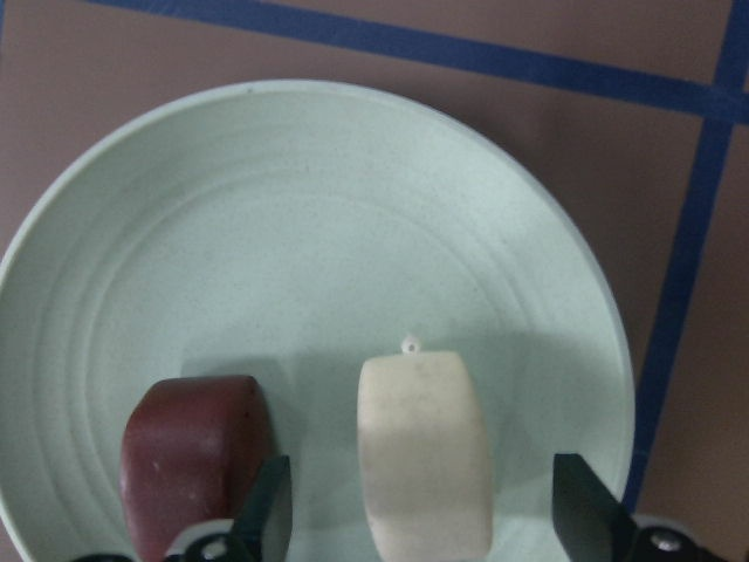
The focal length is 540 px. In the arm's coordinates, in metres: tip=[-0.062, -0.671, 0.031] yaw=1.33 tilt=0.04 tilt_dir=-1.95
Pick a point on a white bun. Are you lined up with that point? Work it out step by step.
White bun: at (421, 450)
Going straight down, the gripper lands at: (419, 477)
Offset right in the picture: about 0.001 m
Offset up in the picture: about 0.013 m
Picture right, in the arm's axes = (cos(yaw), sin(yaw)) = (cos(1.33), sin(1.33)) = (0.238, 0.971)
Picture up, in the arm's axes = (-sin(yaw), cos(yaw)) = (-0.971, 0.238)
Move = offset right * picture right + offset up * picture up = 0.001 * (0.238, 0.971) + 0.013 * (-0.971, 0.238) = (-0.012, 0.004) m
Target = tip + move = (-0.062, -0.671) + (-0.012, 0.004) = (-0.074, -0.667) m
Length of the move = sqrt((-0.012)^2 + 0.004^2) = 0.013 m
Lined up (within 0.02 m)? 0.013 < 0.02, so yes
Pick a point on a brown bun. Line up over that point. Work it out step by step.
Brown bun: at (193, 450)
Going straight down, the gripper lands at: (419, 477)
Offset right in the picture: about -0.063 m
Offset up in the picture: about 0.012 m
Picture right, in the arm's axes = (cos(yaw), sin(yaw)) = (cos(1.33), sin(1.33)) = (0.238, 0.971)
Picture up, in the arm's axes = (-sin(yaw), cos(yaw)) = (-0.971, 0.238)
Move = offset right * picture right + offset up * picture up = -0.063 * (0.238, 0.971) + 0.012 * (-0.971, 0.238) = (-0.027, -0.058) m
Target = tip + move = (-0.062, -0.671) + (-0.027, -0.058) = (-0.089, -0.729) m
Length of the move = sqrt((-0.027)^2 + (-0.058)^2) = 0.064 m
Lined up already (within 0.02 m)? 0.064 >= 0.02, so no
